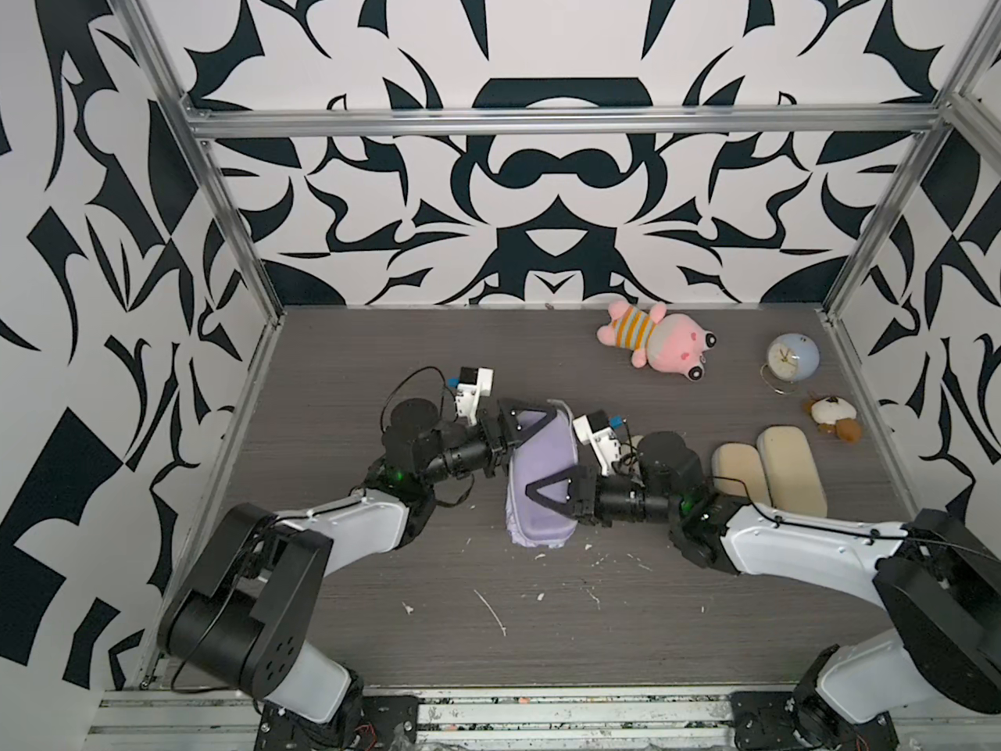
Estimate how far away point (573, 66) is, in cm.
90.2
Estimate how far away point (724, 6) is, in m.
0.834
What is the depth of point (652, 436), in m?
0.691
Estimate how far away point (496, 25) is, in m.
0.858
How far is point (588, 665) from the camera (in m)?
0.808
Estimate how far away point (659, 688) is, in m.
0.784
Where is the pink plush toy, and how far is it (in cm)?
(666, 341), 109.4 cm
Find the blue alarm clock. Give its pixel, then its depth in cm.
(793, 358), 105.1 cm
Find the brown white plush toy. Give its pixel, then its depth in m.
(834, 415), 1.029 m
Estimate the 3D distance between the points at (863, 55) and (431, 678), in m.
1.094
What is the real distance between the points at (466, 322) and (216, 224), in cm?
50.0
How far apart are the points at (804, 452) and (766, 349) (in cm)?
21.5
